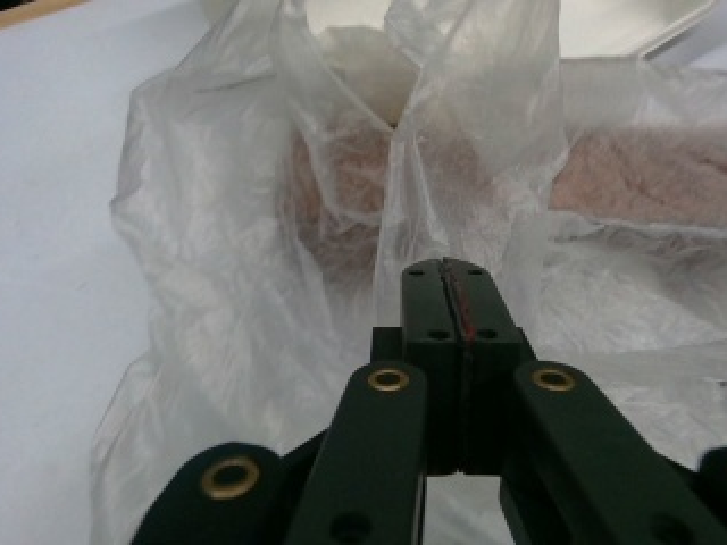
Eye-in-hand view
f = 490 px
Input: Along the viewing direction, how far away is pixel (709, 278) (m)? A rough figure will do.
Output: I'd estimate 0.21 meters.
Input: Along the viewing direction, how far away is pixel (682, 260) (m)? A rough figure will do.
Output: I'd estimate 0.21 meters.
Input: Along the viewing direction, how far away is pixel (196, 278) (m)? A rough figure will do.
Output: I'd estimate 0.23 meters.
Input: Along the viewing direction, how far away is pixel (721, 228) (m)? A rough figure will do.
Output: I'd estimate 0.21 meters.
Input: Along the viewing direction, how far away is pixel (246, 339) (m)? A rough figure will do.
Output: I'd estimate 0.21 meters.
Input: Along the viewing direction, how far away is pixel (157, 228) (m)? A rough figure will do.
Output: I'd estimate 0.24 meters.
